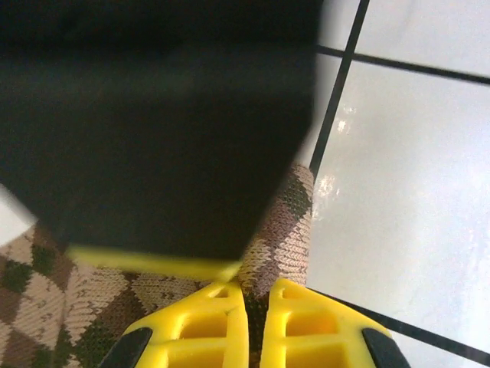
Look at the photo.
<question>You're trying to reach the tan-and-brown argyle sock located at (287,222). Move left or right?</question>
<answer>right</answer>
